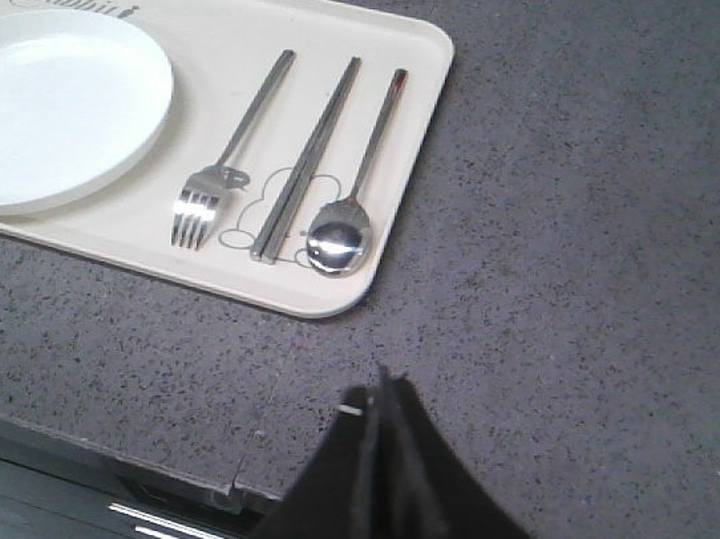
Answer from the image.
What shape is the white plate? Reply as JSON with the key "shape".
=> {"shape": "round"}
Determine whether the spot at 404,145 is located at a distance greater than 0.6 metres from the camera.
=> No
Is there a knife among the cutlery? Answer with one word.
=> No
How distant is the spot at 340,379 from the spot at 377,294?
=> In the real scene, the spot at 377,294 and the spot at 340,379 are separated by 0.055 metres, point to point.
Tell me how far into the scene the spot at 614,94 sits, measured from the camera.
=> Along the camera's viewing axis, the spot at 614,94 is 0.462 metres out.
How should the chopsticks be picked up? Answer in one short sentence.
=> Grip both sticks together around the middle so that neither slips away.
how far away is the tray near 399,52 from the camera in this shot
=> In this image, the depth of the tray near 399,52 is roughly 0.482 metres.
